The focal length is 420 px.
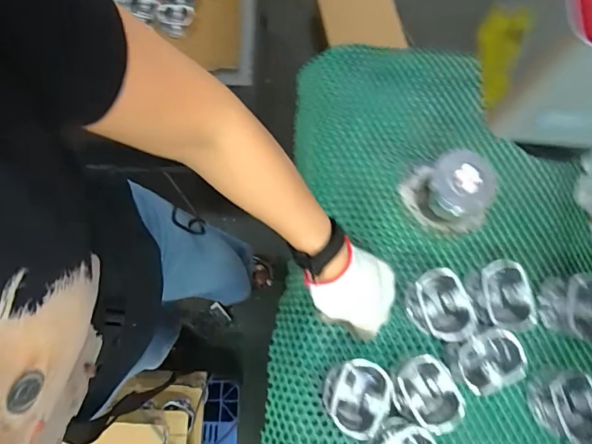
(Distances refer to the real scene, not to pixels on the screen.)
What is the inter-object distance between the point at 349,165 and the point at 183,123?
12.91 inches

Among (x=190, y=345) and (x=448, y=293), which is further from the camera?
(x=190, y=345)

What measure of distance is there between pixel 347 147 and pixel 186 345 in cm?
87.2

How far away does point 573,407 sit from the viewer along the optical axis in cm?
50.2

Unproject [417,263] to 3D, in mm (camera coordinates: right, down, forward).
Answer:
(154, 52, 543)

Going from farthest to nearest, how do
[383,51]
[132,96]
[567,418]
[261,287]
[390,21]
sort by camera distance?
[390,21] → [261,287] → [383,51] → [567,418] → [132,96]

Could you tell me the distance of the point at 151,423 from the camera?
0.853 m

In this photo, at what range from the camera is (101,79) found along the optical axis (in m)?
0.229

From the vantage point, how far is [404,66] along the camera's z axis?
59.7 centimetres

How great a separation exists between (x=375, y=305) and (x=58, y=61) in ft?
1.275

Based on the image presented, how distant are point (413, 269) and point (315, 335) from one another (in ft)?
0.489

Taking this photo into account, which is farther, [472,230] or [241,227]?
[241,227]

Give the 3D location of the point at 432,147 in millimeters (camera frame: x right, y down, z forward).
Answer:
(189, -104, 584)

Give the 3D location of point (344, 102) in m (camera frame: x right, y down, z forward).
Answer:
(0.069, -0.170, 0.591)

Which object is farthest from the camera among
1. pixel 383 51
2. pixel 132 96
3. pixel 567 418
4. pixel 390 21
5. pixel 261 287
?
pixel 390 21

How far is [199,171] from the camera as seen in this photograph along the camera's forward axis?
1.094ft

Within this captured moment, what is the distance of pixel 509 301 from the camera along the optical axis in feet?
1.700

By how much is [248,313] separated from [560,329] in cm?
88.2

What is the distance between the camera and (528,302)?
501 millimetres

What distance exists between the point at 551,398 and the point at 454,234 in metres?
0.212

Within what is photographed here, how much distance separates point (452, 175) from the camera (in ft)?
1.665

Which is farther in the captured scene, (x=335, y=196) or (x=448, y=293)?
(x=335, y=196)

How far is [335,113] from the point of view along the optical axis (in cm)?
59.4
